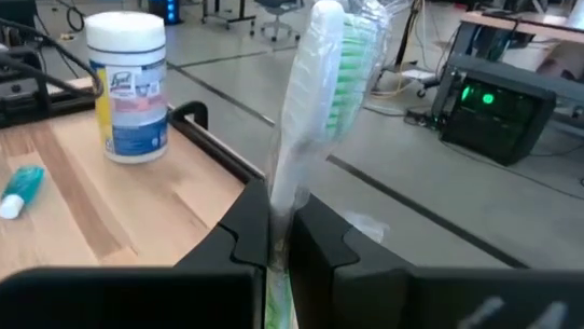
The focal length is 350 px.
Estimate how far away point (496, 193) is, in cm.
206.0
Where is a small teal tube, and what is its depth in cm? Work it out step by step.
Position in the image: (19, 189)
Edge pixels: (6, 184), (33, 198)
Size in the image = √((33 - 6)² + (198 - 184)²) = 30 px
Physical size ≈ 4.0 cm
Depth = focal length · physical size / size in the image = 350 · 4.0 / 30 = 46.7 cm
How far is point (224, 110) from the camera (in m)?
2.79
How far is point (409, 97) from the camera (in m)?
3.30
